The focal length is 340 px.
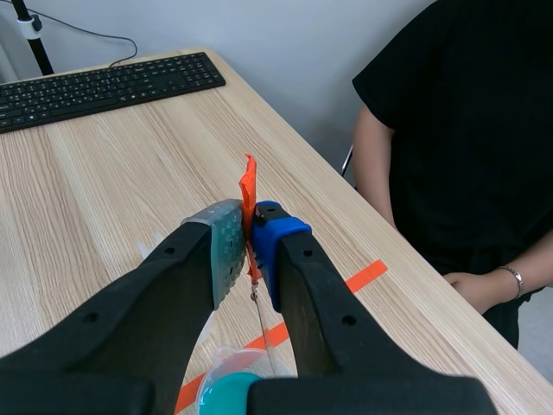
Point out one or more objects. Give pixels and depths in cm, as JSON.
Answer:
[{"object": "orange strap", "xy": [248, 185], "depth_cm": 12.4}, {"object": "blue cup", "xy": [226, 380], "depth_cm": 34.9}]

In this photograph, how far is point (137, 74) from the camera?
695 millimetres

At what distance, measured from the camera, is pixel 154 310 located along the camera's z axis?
7.5 cm

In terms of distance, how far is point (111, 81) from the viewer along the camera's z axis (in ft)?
2.199

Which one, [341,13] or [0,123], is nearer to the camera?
[0,123]

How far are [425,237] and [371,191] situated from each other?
0.447ft

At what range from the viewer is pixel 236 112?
0.690 metres

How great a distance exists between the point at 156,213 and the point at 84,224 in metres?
0.101

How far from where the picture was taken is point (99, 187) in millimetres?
528

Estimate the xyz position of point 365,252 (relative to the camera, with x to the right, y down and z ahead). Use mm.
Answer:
(129, 72, 519)

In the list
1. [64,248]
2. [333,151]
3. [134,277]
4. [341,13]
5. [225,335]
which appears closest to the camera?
[134,277]

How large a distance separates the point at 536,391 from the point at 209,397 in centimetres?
40.7

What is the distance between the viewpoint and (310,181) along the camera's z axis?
0.598m

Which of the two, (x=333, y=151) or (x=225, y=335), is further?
(x=333, y=151)

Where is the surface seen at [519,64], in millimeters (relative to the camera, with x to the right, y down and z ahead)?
(350, -208, 489)

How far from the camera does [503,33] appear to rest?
0.492 m

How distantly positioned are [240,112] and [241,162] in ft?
0.469

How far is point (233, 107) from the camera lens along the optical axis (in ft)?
2.293
